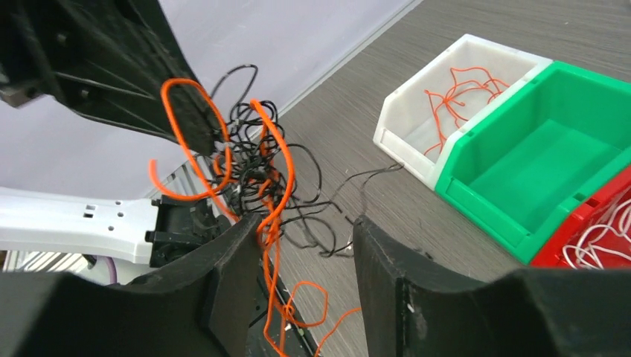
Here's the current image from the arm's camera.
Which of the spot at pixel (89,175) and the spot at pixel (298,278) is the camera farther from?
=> The spot at pixel (89,175) is more distant.
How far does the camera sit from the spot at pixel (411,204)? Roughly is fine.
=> Approximately 0.41 m.
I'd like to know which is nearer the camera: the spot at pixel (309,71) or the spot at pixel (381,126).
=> The spot at pixel (381,126) is nearer.
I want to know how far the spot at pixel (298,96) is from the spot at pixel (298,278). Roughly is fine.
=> approx 0.40 m
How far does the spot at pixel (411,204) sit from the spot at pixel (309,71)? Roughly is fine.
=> Best guess: 0.44 m.
